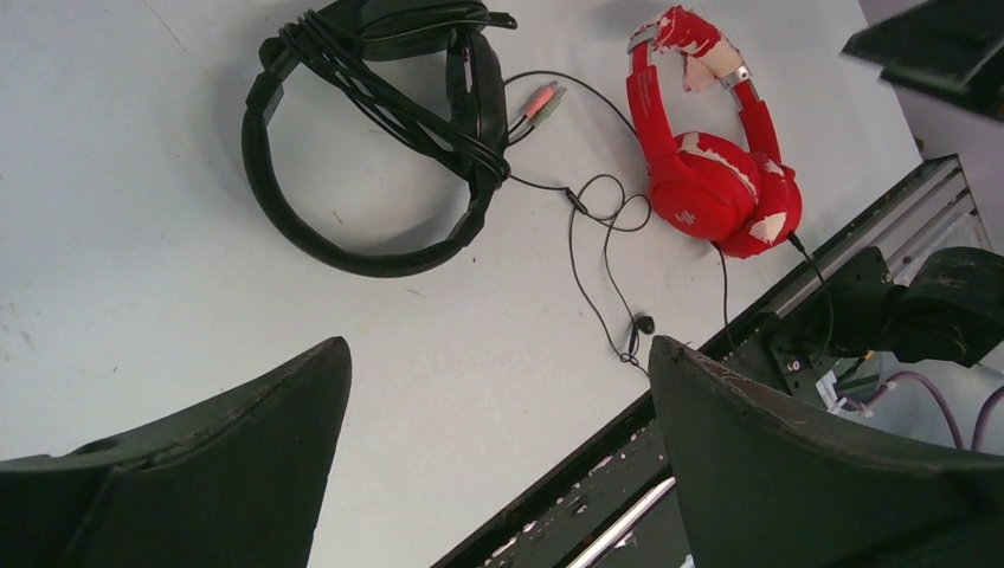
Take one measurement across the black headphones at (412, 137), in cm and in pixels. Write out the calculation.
Actual size ≈ 15.6 cm
Opposite edges: (243, 129), (507, 142)
Apparent size = sqrt((507 - 243)^2 + (142 - 129)^2) = 264 px
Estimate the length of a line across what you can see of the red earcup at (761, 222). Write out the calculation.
Actual size ≈ 7.3 cm
Opposite edges: (749, 255), (784, 166)
Apparent size = sqrt((784 - 749)^2 + (255 - 166)^2) = 96 px
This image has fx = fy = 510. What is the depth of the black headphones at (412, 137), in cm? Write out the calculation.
Distance = focal length * actual size / apparent size = 510 * 15.6 / 264 = 30.1 cm
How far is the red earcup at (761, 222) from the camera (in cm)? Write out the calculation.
Distance = focal length * actual size / apparent size = 510 * 7.3 / 96 = 38.8 cm
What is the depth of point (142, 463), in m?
0.06
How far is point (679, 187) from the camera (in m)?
0.39
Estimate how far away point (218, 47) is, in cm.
31.7
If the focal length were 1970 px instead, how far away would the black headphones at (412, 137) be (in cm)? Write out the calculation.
Distance = focal length * actual size / apparent size = 1970 * 15.6 / 264 = 116.4 cm
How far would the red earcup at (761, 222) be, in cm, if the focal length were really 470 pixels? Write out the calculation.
Distance = focal length * actual size / apparent size = 470 * 7.3 / 96 = 35.7 cm
